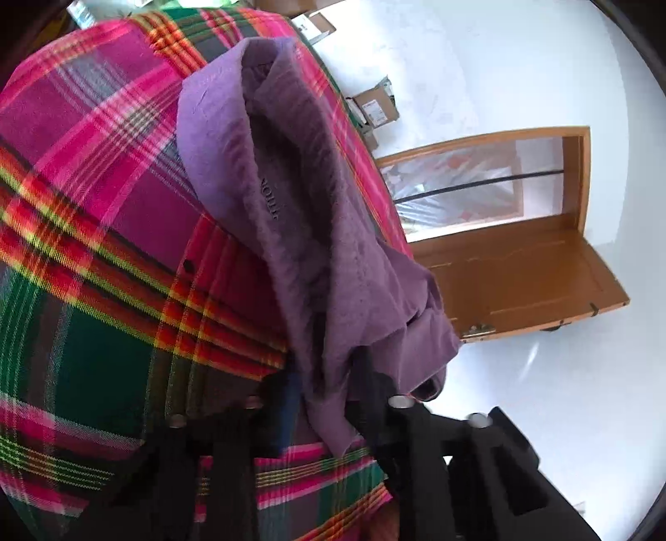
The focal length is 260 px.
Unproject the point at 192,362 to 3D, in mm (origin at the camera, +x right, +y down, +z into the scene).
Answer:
(-61, 34, 97)

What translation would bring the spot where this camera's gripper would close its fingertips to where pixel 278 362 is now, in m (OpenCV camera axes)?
(-0.032, 0.012, 0.018)

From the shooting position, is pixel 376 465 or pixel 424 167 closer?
pixel 376 465

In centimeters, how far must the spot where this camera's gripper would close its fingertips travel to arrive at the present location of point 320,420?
6.7

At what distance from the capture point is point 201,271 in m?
0.110

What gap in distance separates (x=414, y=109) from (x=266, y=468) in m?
1.476

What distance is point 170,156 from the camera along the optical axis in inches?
3.71

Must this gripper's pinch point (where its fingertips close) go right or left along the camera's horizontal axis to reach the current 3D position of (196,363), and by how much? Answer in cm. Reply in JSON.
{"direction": "left", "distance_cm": 6.0}

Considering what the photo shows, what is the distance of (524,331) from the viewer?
100.6 cm

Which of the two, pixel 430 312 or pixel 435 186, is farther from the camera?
pixel 435 186

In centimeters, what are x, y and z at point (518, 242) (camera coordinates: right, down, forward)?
(132.7, -31.0, 146.0)

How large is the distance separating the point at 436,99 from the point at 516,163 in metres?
0.848

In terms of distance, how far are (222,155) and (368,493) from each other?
0.340 meters

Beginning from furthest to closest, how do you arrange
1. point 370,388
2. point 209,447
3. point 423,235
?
point 423,235 → point 370,388 → point 209,447

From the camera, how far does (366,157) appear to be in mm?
447

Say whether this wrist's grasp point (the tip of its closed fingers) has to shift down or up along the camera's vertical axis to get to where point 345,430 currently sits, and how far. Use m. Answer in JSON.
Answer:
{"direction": "down", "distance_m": 0.076}

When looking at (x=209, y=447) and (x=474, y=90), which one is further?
(x=474, y=90)

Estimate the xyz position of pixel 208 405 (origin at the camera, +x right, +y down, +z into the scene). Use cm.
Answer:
(-5.7, 5.5, 9.9)

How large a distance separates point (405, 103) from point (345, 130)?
1039 mm

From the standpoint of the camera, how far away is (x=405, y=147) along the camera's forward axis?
1.240 meters

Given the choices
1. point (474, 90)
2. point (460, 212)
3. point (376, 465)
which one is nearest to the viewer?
point (376, 465)

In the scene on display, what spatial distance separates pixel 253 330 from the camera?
0.444ft

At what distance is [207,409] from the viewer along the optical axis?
98mm

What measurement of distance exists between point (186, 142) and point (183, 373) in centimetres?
10.9

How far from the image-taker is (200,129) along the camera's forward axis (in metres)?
0.095

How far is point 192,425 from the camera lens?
2.73 inches

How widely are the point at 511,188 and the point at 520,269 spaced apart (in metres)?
0.682
